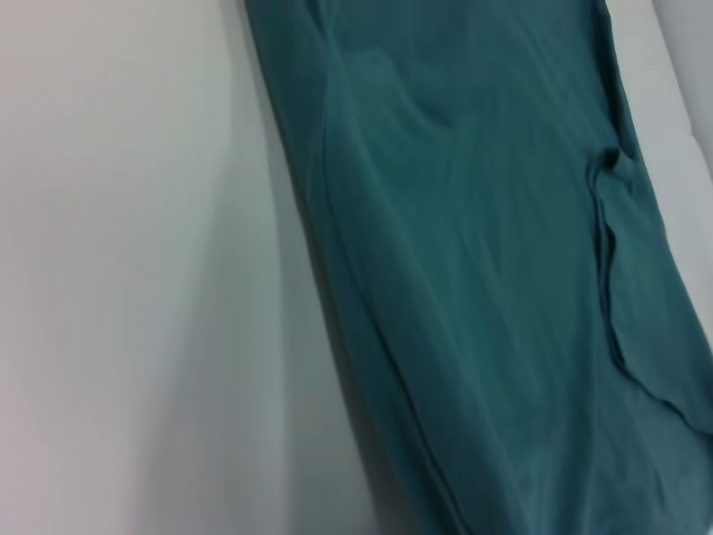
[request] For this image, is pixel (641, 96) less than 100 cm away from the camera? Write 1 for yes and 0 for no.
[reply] 1
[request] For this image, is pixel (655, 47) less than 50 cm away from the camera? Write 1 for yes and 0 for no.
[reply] 0
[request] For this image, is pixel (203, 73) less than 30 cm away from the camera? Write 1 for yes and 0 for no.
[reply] 1
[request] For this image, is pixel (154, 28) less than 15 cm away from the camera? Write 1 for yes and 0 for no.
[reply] 0
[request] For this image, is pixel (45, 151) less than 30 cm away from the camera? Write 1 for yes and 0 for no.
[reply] 1
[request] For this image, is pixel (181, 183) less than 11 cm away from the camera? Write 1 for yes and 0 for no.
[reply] 0
